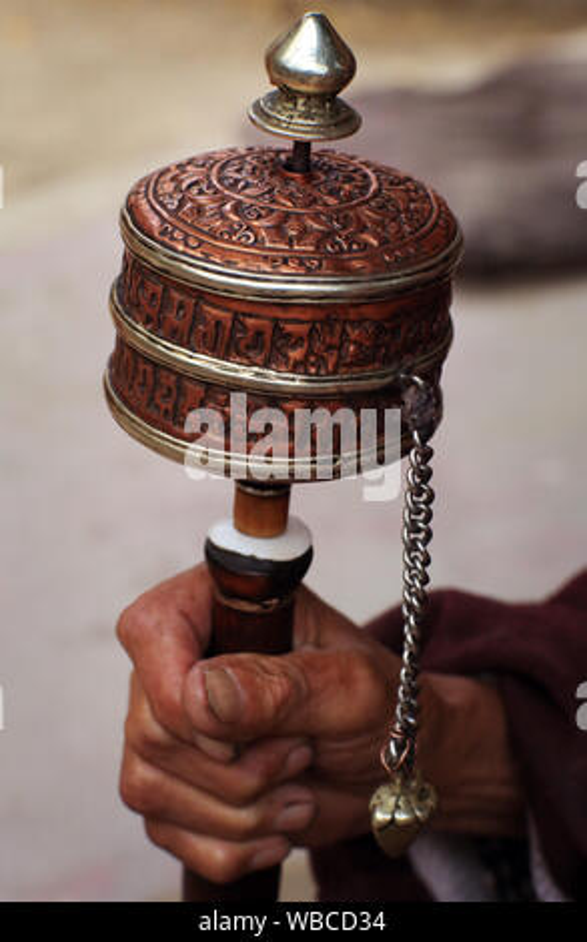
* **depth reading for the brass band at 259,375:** 59.8 cm
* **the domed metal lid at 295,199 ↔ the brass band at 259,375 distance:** 5.3 cm
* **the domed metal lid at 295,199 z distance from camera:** 61.0 cm
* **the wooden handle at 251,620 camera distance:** 68.3 cm
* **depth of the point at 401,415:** 62.1 cm
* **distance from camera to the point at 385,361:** 61.0 cm
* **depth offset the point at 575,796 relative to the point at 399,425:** 15.8 cm
